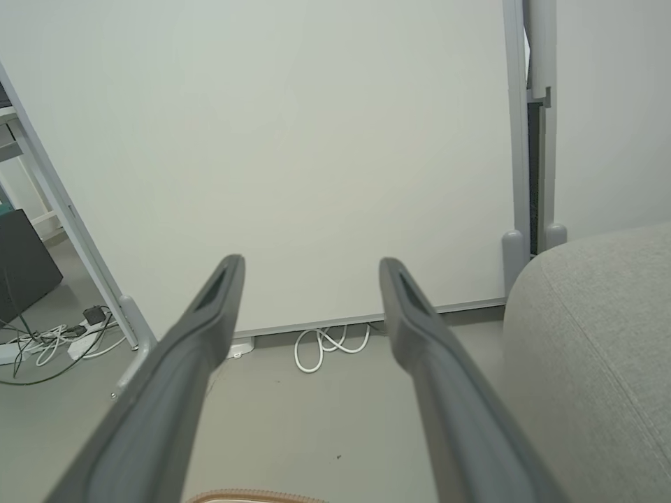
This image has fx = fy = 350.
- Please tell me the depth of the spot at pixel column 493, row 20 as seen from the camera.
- 55.4 cm
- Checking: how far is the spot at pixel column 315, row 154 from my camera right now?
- 67.5 cm
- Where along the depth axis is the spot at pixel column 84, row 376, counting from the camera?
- 101.1 cm
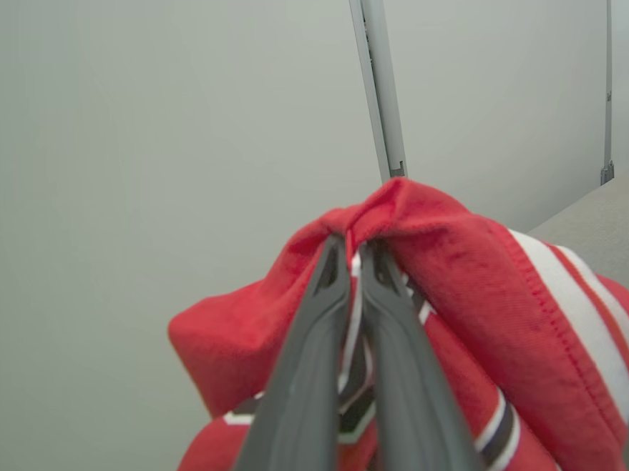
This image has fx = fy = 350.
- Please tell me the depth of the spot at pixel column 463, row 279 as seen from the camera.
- 8.9 cm
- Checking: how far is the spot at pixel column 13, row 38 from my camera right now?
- 42.8 cm
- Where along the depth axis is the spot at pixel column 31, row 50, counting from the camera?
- 43.9 cm
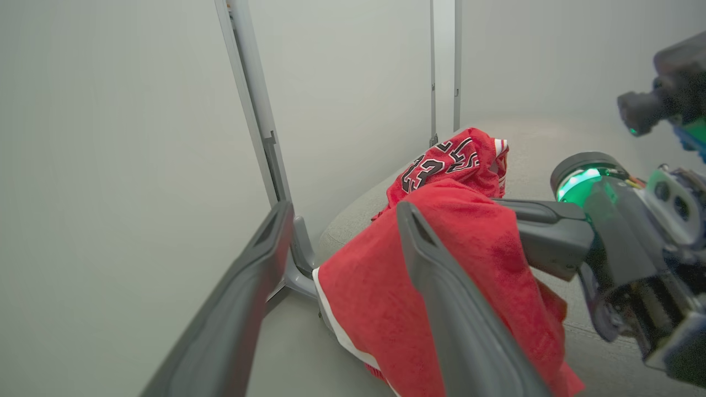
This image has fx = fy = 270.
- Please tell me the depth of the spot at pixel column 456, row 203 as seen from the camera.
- 13.2 cm
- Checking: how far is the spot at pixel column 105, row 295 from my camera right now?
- 45.2 cm
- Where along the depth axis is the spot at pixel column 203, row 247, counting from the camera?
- 58.7 cm
